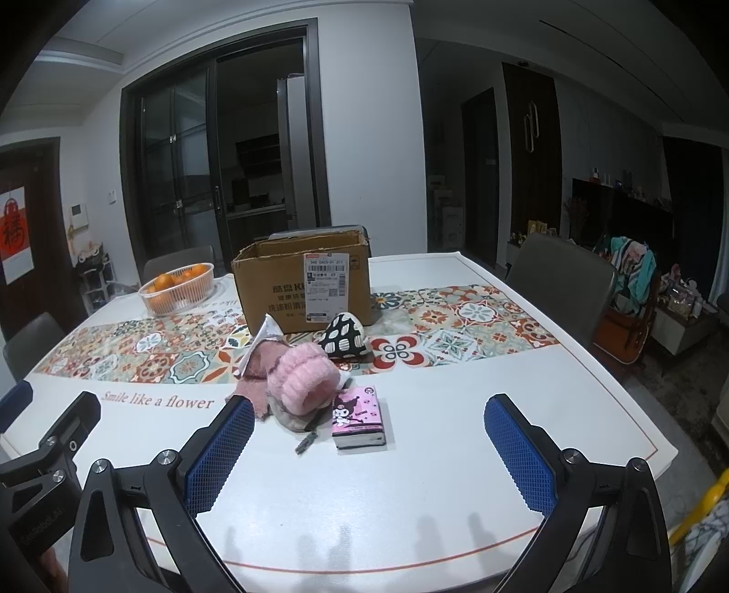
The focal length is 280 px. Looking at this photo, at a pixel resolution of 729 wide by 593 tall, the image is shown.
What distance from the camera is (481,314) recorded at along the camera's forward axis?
521 mm

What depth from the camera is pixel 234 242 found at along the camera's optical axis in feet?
11.13

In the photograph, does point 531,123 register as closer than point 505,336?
No

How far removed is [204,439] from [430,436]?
0.26m

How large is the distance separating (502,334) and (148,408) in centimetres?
59.9

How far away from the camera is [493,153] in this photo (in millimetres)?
2460

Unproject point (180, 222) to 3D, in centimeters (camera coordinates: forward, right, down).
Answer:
(159.9, -134.3, -65.1)

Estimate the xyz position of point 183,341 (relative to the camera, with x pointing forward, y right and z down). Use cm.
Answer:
(49.8, -38.9, 5.7)

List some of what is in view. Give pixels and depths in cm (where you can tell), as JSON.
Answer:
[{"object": "pink tissue pack", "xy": [358, 413], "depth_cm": 28.6}, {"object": "open cardboard box", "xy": [300, 282], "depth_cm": 45.4}, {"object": "black-and-white patterned pouch", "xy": [344, 335], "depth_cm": 40.2}, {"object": "dusty pink cloth", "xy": [260, 370]}]

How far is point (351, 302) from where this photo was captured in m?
0.48

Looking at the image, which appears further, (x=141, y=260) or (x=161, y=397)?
(x=141, y=260)

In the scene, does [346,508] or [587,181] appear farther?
[587,181]

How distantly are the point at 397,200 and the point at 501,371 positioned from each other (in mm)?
1431

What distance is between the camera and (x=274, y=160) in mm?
3159

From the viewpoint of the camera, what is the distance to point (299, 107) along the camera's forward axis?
1.40 meters

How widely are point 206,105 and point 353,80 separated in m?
0.99

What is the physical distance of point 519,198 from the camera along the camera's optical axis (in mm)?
2277

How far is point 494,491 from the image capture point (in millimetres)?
210
